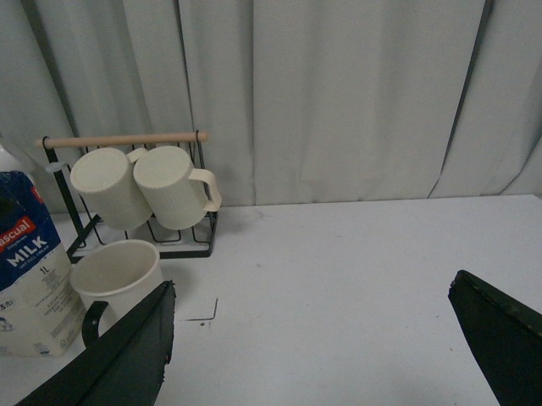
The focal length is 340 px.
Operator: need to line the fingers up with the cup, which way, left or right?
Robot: Left.
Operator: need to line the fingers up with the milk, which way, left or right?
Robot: Left.
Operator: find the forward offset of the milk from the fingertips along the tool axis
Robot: 17.9 centimetres.
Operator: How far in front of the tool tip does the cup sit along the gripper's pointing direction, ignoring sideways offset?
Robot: 25.1 centimetres.
